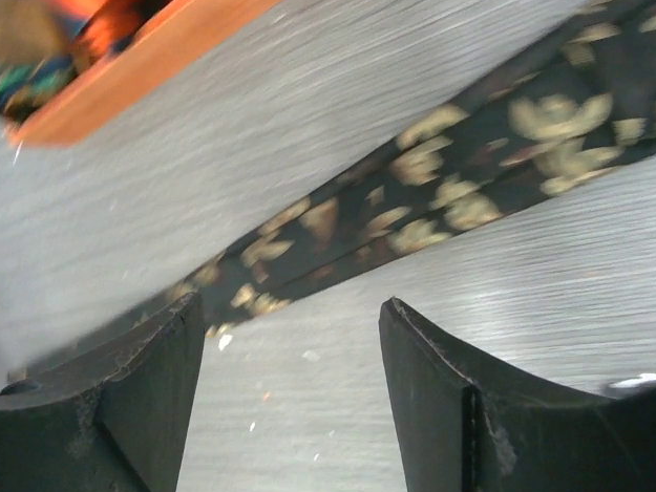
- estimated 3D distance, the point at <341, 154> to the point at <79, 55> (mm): 159
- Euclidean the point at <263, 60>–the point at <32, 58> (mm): 128
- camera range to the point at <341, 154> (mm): 249
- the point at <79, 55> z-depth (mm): 248
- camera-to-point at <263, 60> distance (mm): 257
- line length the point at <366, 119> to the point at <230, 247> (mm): 115
